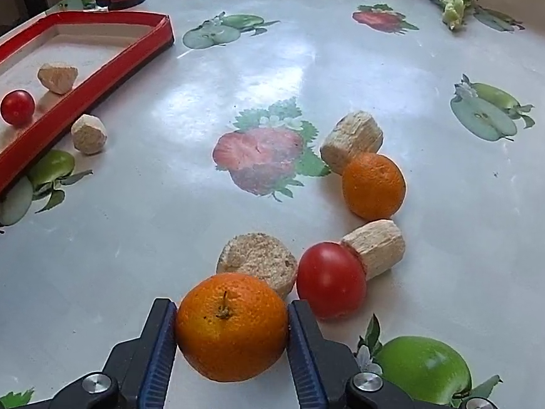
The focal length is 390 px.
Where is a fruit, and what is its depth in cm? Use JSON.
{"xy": [232, 330], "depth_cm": 10.1}
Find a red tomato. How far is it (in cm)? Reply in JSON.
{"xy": [331, 279], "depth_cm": 15.2}
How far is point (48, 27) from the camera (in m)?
0.41
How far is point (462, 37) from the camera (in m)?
0.33
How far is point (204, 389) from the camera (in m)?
0.15
